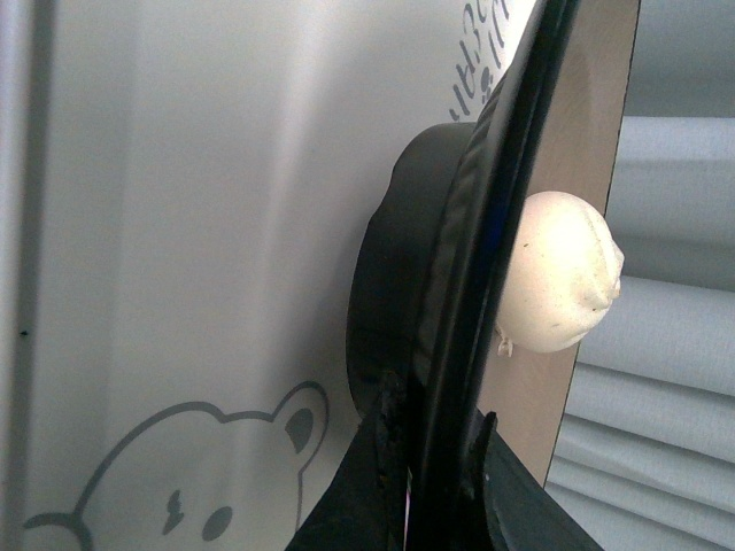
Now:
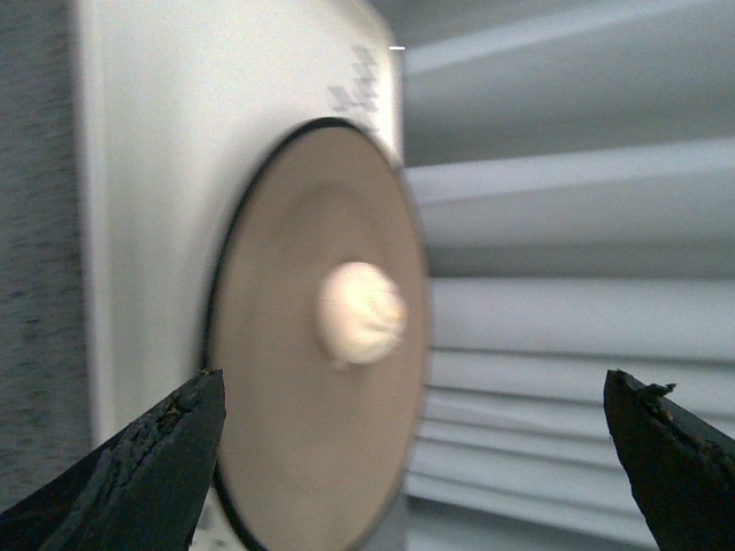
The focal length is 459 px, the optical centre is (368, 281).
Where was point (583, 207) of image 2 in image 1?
out of view
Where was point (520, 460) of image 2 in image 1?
[621, 527]
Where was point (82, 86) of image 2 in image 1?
out of view
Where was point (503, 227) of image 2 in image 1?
[656, 216]
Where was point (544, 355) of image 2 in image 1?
[688, 398]
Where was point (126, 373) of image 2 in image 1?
[79, 364]
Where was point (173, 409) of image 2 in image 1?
on the gripper
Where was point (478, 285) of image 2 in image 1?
hidden
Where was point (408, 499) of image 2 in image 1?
hidden
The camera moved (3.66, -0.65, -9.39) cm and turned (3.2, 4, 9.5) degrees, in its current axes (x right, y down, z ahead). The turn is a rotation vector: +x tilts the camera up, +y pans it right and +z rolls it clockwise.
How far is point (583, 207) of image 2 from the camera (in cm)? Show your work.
Match in image 1: out of view, so can't triangulate
Depth by eye ≈ 35.3 cm
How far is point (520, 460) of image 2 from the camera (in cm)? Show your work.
Match in image 1: (621, 527)
Lens distortion: small
Corrected for the turn = (621, 527) rotated by (-3.2, -4, -9.5) degrees = (626, 508)
Disparity in x = 626 − 520 = 106 px
Pixels from centre = 626 − 368 = 258 px
Depth = (focal length × move right − pixels from centre × move ahead) / disparity = (459 × 3.66 − 258 × (-9.39)) / 106 = (1679.94 − (-2422.62)) / 106 = 4102.56 / 106 = 38.7 cm
